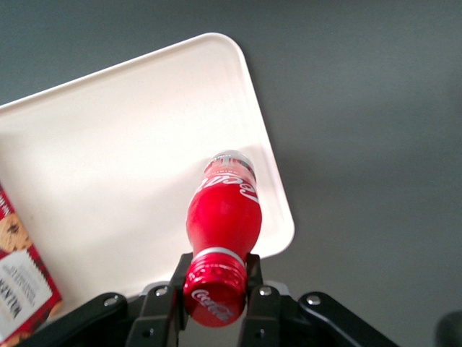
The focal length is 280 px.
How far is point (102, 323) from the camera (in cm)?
9.7
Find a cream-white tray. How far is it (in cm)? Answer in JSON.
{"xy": [109, 144], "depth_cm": 31.4}
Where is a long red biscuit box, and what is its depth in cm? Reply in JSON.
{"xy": [18, 289], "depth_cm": 29.6}
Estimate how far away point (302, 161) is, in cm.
32.5
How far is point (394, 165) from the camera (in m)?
0.328
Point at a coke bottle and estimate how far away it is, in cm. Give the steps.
Location: (223, 210)
Endpoints: (187, 232), (253, 246)
Span in the image = sqrt((253 - 187)**2 + (246 - 232)**2) = 67 px
Actual span ~ 4.0 cm
Depth = focal length * actual span / span in the image = 280 * 4.0 / 67 = 16.7 cm
